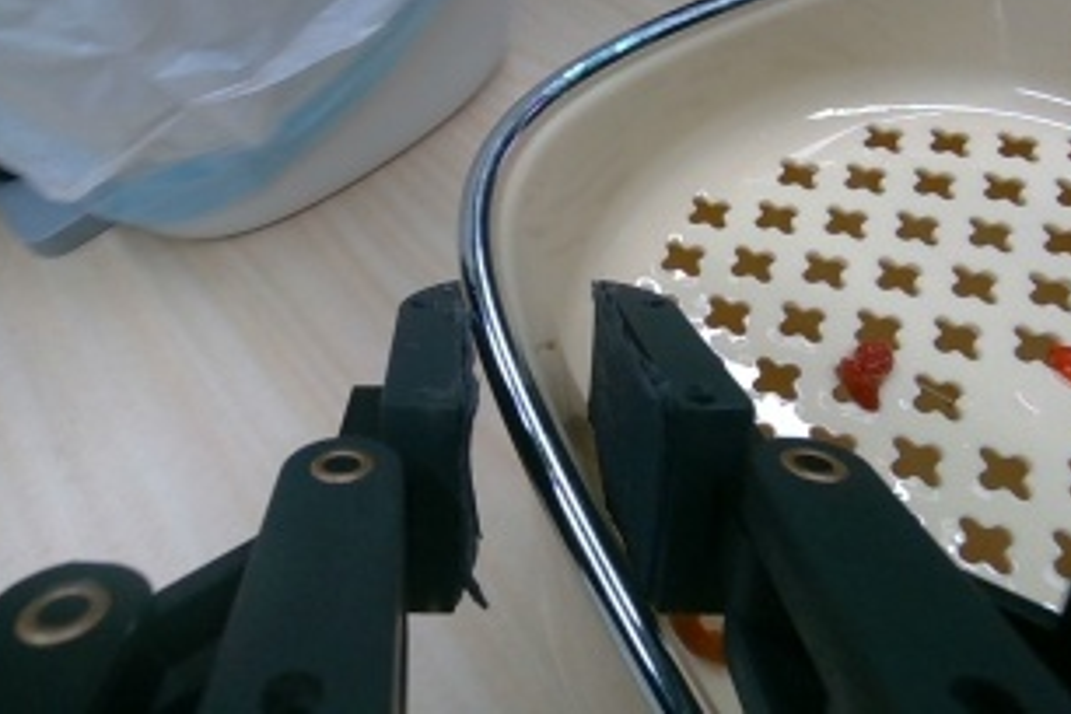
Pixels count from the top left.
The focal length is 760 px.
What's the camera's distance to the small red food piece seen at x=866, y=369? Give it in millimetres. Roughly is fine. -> approx. 180 millimeters
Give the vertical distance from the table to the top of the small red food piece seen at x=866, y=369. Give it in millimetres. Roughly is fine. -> approx. 41 millimeters
